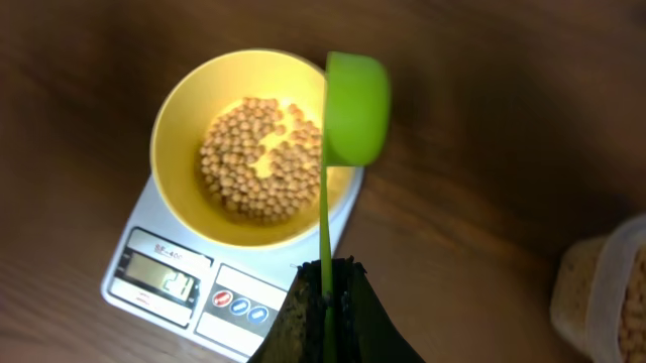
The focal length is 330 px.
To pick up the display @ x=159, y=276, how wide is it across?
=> 1.9 centimeters
